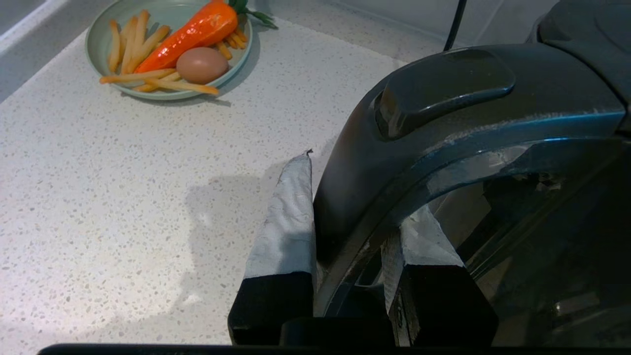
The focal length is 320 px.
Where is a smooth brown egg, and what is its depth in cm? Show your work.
Position in the image: (202, 65)
Endpoints: (182, 78), (220, 52)
Apparent size = √((220 - 182)² + (78 - 52)²) = 46 px
Physical size ≈ 5.4 cm
Distance = focal length · physical size / apparent size = 320 · 5.4 / 46 = 37.6 cm
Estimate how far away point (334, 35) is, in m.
0.454
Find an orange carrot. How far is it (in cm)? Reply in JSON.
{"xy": [190, 32], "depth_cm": 39.1}
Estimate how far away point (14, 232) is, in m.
0.304
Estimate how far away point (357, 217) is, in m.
0.095
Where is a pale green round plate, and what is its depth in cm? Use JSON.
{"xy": [98, 49], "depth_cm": 39.7}
